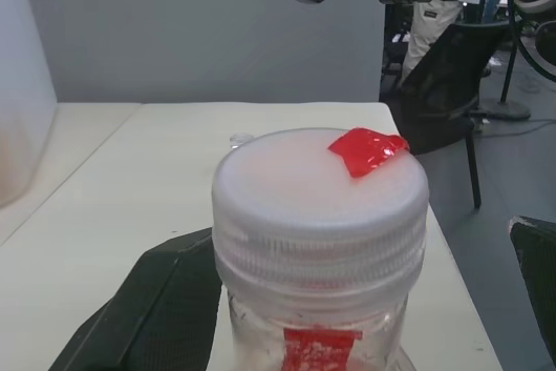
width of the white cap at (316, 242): 3.4 centimeters
